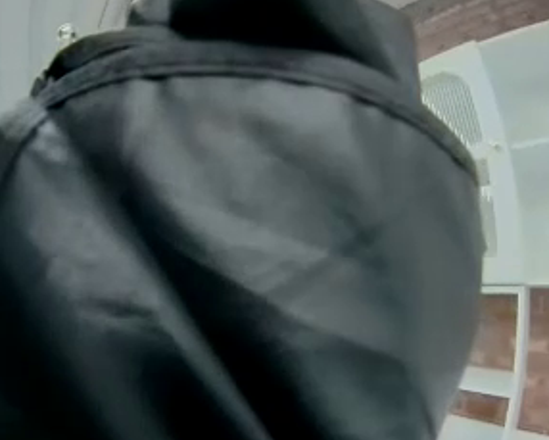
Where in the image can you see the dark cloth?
(181, 366)

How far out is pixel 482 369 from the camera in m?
0.732

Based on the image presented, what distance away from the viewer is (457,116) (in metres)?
0.770

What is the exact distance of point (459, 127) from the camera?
75.5cm

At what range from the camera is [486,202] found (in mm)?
652
